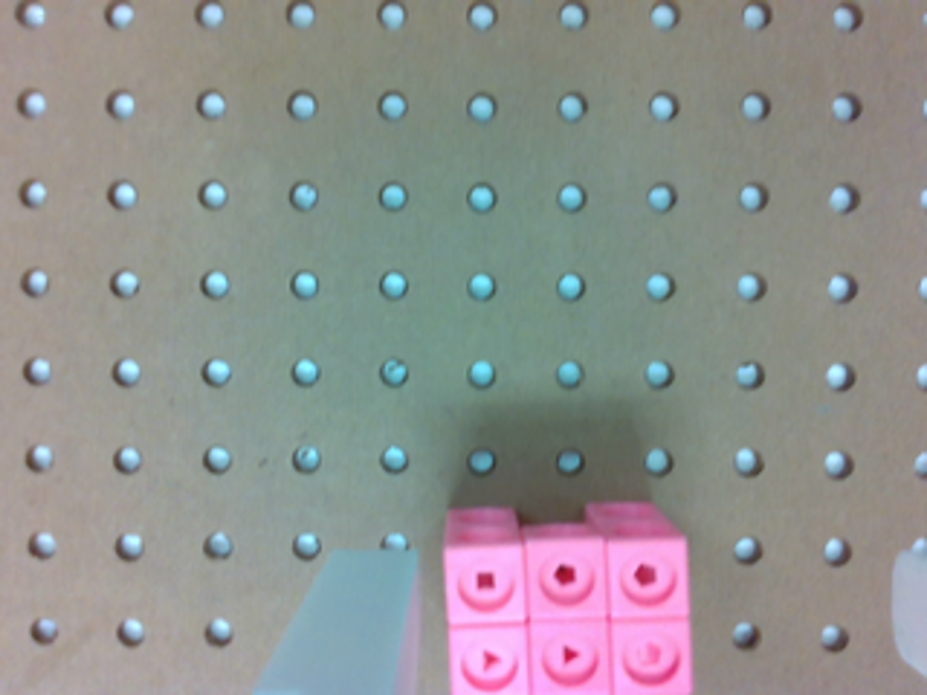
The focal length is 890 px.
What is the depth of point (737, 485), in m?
0.25
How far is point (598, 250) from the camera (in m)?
0.25
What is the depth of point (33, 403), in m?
0.25
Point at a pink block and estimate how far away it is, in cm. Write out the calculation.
Location: (566, 554)
Edges: (564, 525), (564, 618)
Span in the image = 618 − 525 = 93 px
Actual span ≈ 2.2 cm
Depth = focal length × actual span / span in the image = 890 × 2.2 / 93 = 21.1 cm
